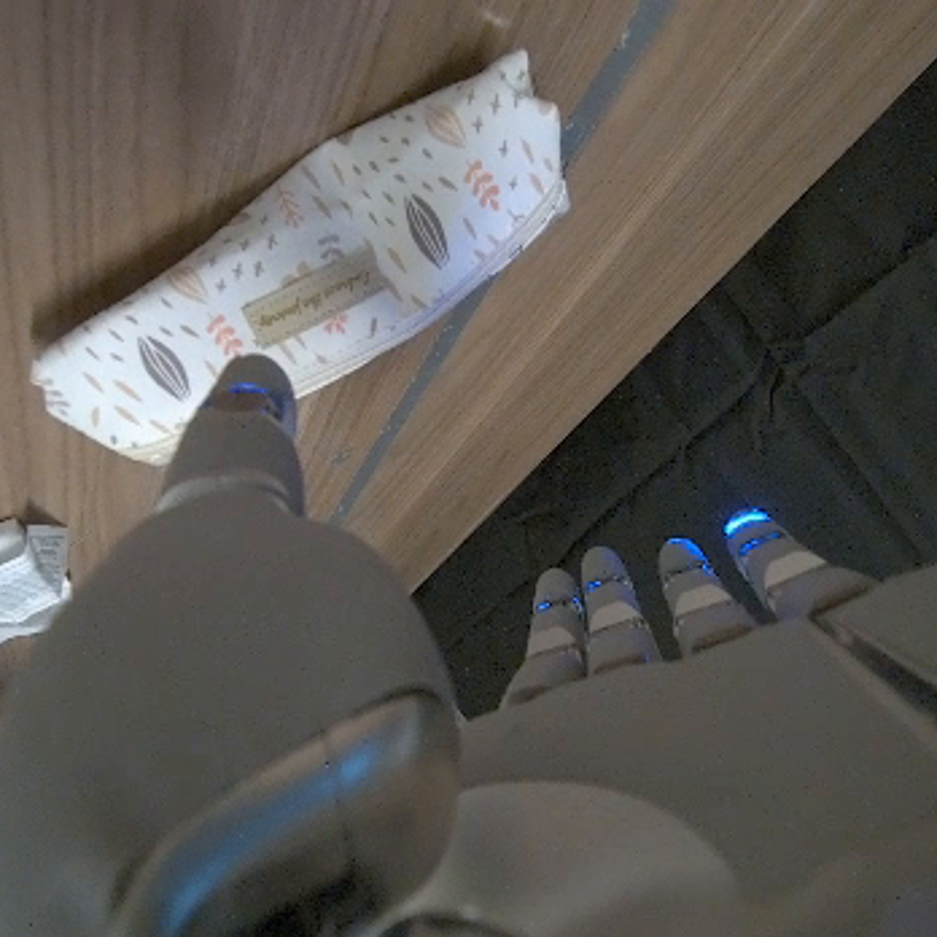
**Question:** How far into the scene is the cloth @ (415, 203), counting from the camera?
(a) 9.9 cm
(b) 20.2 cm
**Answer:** (b) 20.2 cm

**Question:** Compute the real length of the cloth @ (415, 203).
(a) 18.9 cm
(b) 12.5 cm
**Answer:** (a) 18.9 cm

